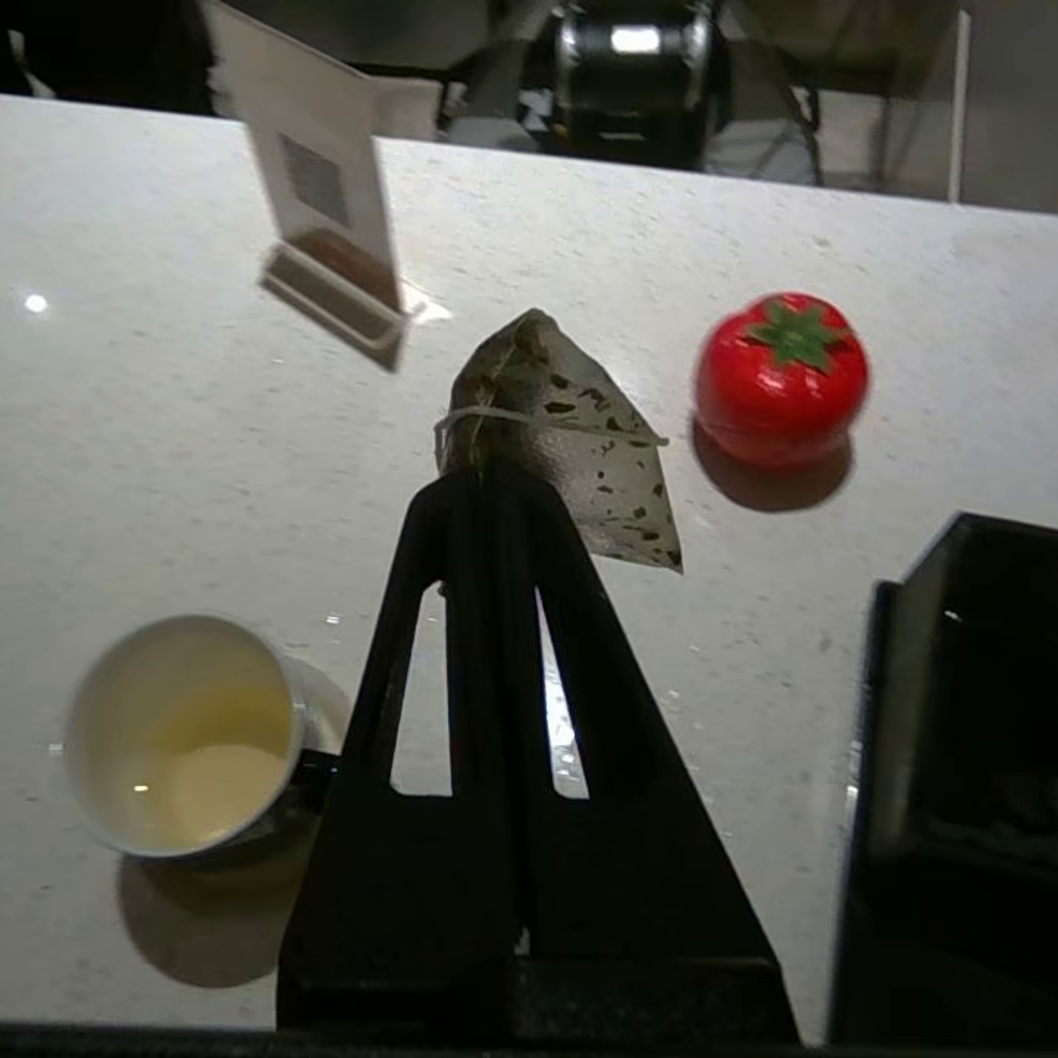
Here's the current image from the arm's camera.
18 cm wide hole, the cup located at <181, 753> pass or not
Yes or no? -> Yes
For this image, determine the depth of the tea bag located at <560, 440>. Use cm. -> Maybe 14.2 cm.
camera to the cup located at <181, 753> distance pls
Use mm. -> Depth: 368 mm.
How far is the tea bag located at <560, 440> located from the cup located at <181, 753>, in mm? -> The distance is about 270 mm.
